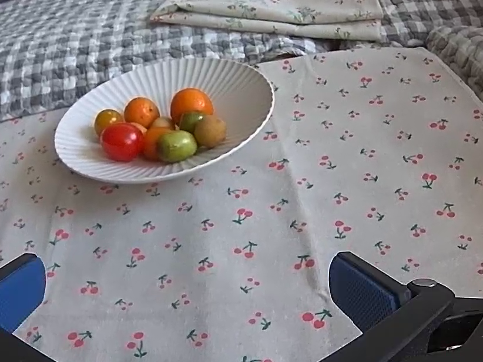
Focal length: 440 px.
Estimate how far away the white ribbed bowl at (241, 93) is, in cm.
41.8
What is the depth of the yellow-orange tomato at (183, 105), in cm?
42.9
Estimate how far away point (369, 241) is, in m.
0.289
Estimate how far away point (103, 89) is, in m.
0.492
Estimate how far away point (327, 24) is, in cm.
52.2
